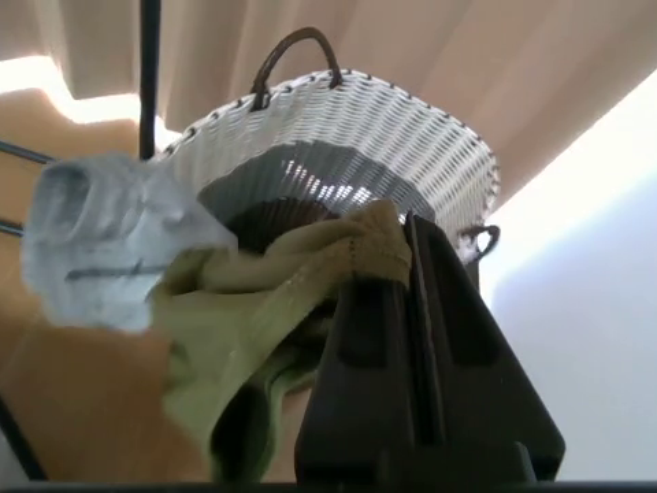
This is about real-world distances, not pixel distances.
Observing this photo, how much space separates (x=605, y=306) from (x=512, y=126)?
1.197ft

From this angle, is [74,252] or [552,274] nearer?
[74,252]

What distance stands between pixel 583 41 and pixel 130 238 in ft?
2.337

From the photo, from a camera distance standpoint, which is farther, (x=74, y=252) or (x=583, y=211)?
(x=583, y=211)

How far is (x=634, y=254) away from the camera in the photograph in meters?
0.636

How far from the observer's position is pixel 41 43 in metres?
0.870

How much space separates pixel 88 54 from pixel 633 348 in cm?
104.7

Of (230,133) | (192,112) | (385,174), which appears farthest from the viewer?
(192,112)

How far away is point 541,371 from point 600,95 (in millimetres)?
485

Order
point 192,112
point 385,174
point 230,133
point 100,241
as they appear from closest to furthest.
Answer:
point 100,241, point 230,133, point 385,174, point 192,112

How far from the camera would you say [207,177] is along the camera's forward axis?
1.852ft

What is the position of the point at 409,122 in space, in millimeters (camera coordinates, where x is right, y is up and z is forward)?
(123, 185, 660)

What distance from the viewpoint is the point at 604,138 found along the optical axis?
0.715 metres

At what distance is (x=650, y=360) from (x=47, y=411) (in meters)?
0.861

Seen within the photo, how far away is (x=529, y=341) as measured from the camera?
2.649 ft

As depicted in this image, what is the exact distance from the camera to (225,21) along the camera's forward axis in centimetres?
79.0

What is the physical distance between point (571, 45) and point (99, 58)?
836 mm

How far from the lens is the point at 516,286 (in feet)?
2.835

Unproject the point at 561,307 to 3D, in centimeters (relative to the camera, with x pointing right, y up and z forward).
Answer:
(40.9, -10.7, 74.7)

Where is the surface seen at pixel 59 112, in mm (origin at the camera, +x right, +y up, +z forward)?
(-498, 249, 871)

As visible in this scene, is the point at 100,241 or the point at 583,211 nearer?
the point at 100,241

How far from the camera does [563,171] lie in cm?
78.9

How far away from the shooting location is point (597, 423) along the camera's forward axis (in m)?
0.638
